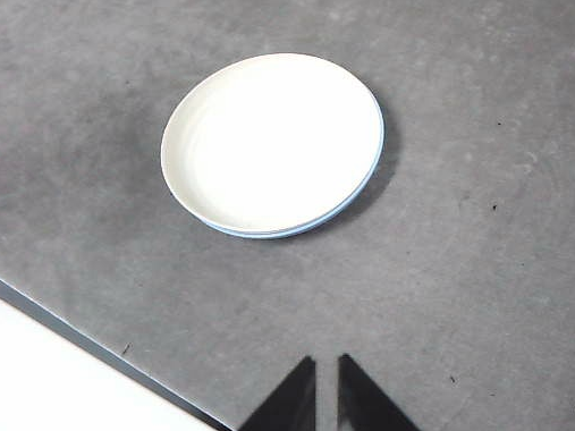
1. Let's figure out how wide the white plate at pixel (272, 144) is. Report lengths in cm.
19.6 centimeters
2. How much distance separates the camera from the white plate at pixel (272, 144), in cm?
49.1 centimeters
